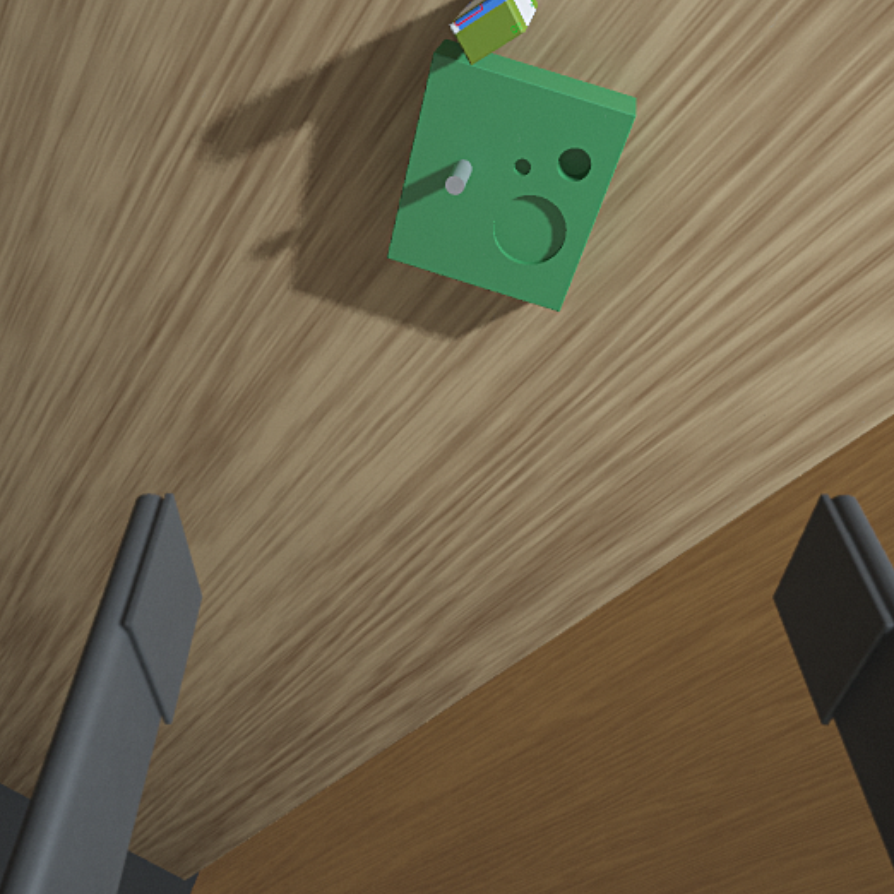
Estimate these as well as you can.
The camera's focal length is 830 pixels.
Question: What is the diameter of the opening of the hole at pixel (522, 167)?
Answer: 8 millimeters

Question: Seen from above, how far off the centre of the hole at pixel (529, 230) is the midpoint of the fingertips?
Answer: 73 millimeters

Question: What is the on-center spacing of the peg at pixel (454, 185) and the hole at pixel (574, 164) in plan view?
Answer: 49 millimeters

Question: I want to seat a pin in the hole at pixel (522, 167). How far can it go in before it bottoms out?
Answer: 3 millimeters

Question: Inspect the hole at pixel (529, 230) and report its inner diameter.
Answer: 34 millimeters

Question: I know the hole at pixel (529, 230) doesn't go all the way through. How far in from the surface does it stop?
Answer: 3 millimeters

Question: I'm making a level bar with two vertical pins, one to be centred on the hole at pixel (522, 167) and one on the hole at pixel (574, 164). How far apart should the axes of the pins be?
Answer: 23 millimeters

